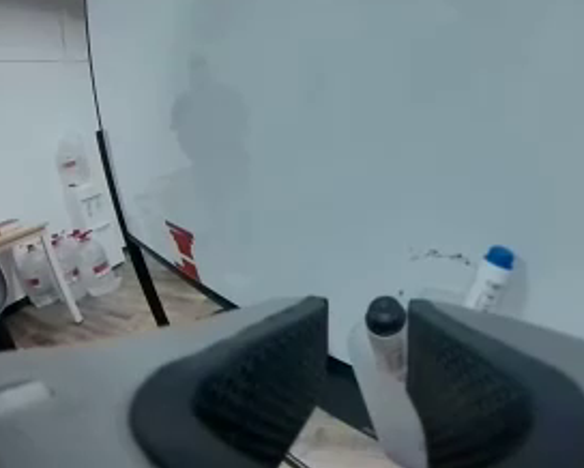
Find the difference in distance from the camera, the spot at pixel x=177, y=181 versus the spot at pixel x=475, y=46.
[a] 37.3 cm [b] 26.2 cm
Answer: a
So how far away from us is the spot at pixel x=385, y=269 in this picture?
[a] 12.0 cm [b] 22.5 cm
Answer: b
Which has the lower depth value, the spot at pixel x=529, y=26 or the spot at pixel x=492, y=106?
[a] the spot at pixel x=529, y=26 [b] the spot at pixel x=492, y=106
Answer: a
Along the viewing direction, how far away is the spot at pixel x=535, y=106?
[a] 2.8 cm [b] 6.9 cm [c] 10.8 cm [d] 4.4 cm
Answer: c
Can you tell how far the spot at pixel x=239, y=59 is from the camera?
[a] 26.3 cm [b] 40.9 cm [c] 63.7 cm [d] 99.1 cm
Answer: a
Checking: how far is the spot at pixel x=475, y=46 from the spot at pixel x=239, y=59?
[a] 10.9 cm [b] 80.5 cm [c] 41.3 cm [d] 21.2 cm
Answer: d
